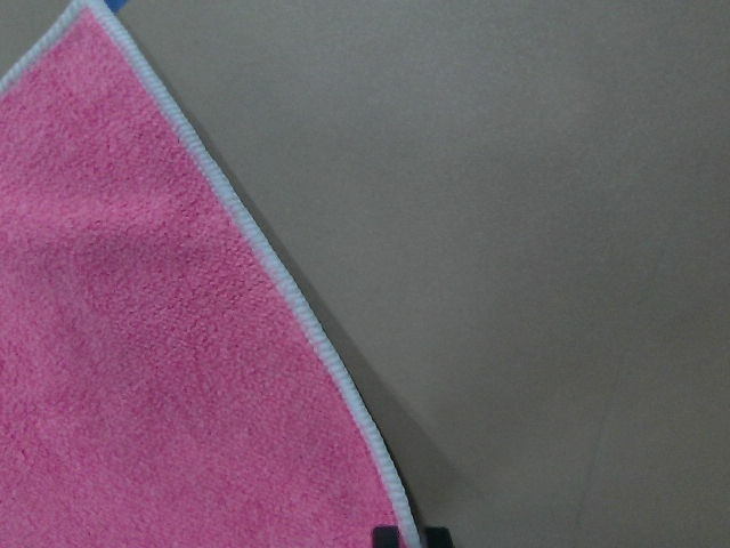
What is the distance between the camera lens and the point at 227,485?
7.39 inches

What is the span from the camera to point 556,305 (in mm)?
161

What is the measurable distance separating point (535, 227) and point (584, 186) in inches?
0.73

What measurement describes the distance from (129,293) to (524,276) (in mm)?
142

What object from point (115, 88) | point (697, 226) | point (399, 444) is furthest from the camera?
point (115, 88)

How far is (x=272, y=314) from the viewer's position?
183mm

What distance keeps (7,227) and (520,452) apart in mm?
210

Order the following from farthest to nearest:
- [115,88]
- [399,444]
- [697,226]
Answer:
1. [115,88]
2. [399,444]
3. [697,226]

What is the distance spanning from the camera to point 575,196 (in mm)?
159

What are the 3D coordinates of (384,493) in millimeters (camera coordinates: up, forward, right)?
(-73, 174, 6)

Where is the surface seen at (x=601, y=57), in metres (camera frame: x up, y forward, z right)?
(0.064, 0.156, 0.070)

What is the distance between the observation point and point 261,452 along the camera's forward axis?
0.605ft

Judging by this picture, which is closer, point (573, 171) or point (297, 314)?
point (573, 171)

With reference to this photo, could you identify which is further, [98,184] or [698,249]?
[98,184]

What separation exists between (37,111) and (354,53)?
131 millimetres

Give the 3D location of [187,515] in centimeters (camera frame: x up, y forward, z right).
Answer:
(-8.9, 19.2, -6.5)

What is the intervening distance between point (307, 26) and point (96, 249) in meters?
0.113

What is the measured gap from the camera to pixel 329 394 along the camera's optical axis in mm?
178

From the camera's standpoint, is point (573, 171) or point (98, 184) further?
point (98, 184)

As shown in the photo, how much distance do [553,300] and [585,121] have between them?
0.179 ft

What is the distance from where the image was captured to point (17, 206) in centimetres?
20.9

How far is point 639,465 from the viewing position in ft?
0.513

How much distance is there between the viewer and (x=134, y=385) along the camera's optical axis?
0.644 feet
